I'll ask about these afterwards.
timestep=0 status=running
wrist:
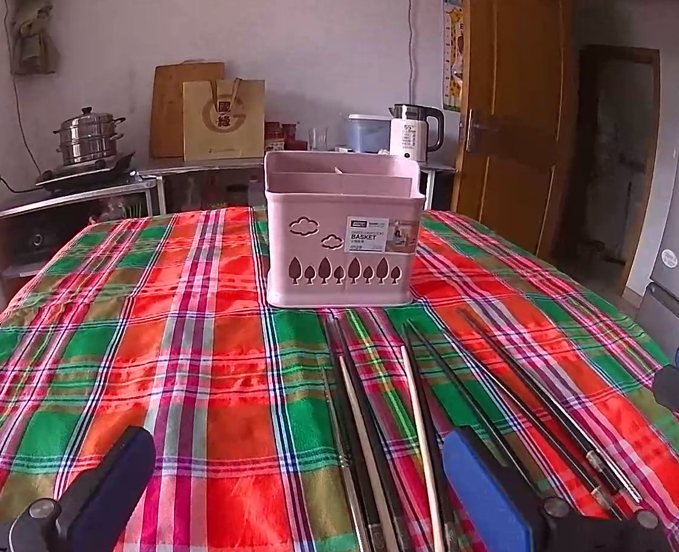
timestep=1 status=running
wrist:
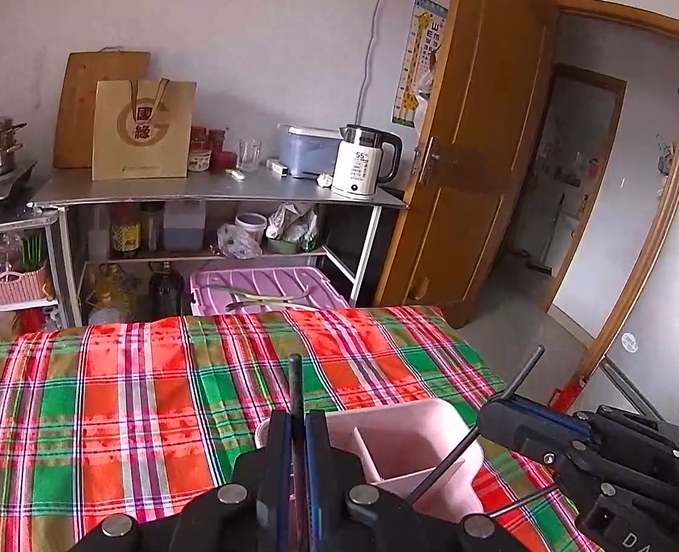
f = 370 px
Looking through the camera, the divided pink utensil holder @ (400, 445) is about 26 centimetres away.
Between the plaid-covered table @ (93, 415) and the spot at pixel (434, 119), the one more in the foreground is the plaid-covered table @ (93, 415).
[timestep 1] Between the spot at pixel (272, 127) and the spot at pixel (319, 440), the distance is 148 centimetres.
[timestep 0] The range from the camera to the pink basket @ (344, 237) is 34 centimetres.
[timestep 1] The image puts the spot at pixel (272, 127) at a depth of 140 centimetres.
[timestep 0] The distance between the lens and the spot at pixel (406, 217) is 34 centimetres.
